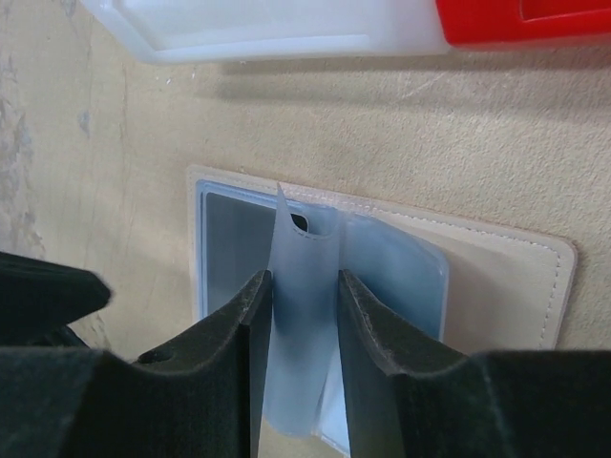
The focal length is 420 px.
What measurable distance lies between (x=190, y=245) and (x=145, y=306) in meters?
0.070

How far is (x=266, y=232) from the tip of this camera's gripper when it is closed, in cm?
3.5

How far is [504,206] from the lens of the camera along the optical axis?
11.5 cm

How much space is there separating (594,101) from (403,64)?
0.172 feet

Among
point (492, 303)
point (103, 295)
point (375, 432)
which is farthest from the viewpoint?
point (103, 295)

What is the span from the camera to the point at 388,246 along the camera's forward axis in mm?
134

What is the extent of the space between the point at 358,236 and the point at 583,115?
7.1 cm

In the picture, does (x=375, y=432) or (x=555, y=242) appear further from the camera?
(x=555, y=242)

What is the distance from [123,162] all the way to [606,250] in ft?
0.766

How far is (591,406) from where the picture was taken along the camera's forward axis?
3.1 cm

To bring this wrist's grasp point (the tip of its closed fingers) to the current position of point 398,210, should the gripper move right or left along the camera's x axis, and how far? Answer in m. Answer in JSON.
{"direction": "right", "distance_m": 0.031}

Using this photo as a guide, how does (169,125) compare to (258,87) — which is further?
(169,125)

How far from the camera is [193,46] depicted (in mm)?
135

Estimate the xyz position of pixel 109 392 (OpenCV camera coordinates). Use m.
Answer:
(-0.017, 0.014, 0.035)

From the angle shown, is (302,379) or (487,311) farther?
(302,379)

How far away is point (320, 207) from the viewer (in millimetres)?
152

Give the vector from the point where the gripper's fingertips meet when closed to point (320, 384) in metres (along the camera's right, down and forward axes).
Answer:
(0.006, 0.042, 0.010)

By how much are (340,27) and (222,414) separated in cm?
8.7

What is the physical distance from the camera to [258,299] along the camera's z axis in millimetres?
111

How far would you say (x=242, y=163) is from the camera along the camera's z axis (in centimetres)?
17.9

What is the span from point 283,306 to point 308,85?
80 millimetres

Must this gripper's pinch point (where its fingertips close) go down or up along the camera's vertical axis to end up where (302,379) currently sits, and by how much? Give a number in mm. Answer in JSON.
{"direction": "down", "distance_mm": 39}

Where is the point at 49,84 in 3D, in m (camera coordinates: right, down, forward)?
(-0.178, -0.101, 0.288)

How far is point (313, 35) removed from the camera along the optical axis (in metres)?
0.105

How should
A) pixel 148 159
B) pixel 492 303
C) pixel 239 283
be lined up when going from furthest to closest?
pixel 148 159
pixel 239 283
pixel 492 303

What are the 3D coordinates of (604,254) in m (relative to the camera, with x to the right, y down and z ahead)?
(0.075, 0.006, 0.102)

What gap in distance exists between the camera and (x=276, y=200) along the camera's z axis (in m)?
0.167
